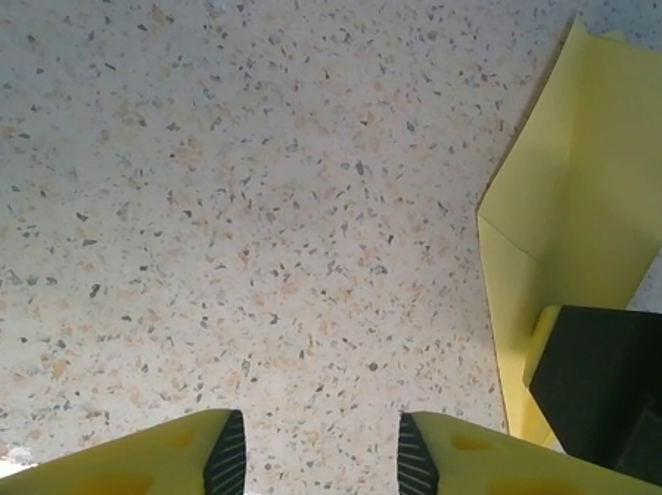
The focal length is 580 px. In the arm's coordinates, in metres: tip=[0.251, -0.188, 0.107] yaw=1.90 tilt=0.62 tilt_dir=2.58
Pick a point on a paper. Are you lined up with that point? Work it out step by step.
Paper: at (627, 125)
Spot straight below the gripper: (170, 311)
Offset right in the picture ≈ 0.190 m
Offset up in the picture ≈ 0.063 m
Picture right, in the arm's axes = (cos(yaw), sin(yaw)) = (cos(1.90), sin(1.90)) = (-0.323, 0.946)
Picture up, in the arm's axes = (-sin(yaw), cos(yaw)) = (-0.946, -0.323)
Move = offset right × picture right + offset up × picture up = 0.190 × (-0.323, 0.946) + 0.063 × (-0.946, -0.323) = (-0.121, 0.159) m
Goal = tip + move = (0.251, -0.188) + (-0.121, 0.159) = (0.130, -0.029) m
Distance to move = √((-0.121)² + 0.159²) = 0.200 m
Lined up (within 0.02 m)? 0.200 ≥ 0.02, so no
